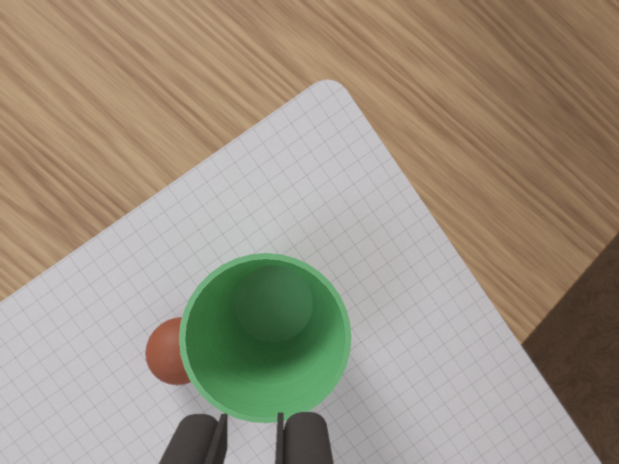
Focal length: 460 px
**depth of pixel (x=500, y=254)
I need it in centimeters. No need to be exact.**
Around 32 cm.

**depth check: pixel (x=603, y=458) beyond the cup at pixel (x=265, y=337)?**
Yes.

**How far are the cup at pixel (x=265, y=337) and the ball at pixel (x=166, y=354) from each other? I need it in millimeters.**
Around 68 mm.

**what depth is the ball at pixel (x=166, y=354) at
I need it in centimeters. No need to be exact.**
Around 28 cm.

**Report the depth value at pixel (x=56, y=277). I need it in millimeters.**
Around 313 mm.

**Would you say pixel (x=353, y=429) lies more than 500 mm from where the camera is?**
No.

